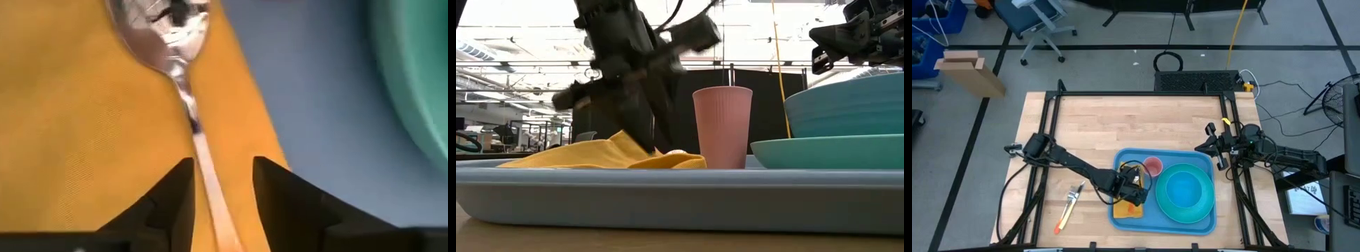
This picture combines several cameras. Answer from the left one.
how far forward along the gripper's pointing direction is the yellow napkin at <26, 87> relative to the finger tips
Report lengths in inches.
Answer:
0.4
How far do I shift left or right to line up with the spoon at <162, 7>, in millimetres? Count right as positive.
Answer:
-24
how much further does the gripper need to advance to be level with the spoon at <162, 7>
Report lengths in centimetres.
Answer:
3.0
